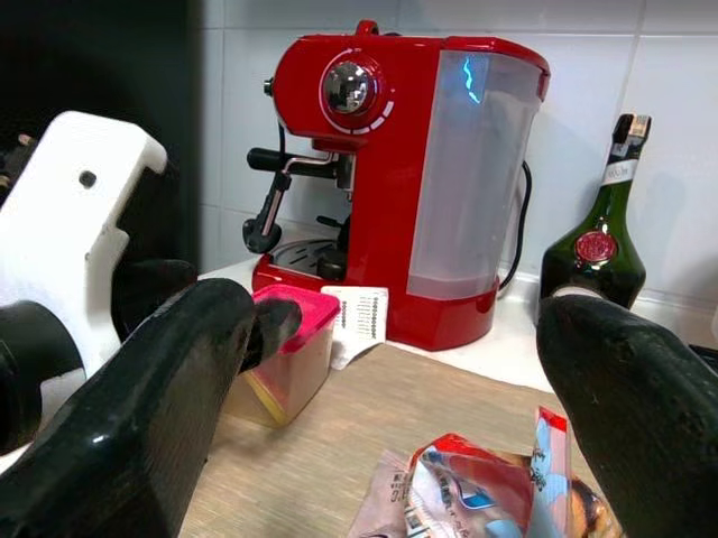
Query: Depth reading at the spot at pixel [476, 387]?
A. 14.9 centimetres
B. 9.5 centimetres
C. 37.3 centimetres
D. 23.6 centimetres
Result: C
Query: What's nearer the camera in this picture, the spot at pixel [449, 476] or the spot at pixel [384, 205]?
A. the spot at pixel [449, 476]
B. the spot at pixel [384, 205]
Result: A
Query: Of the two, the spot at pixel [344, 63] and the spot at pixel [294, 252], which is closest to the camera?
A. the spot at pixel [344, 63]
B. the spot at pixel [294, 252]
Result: A
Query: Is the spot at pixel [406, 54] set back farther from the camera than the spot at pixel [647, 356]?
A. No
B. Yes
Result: B
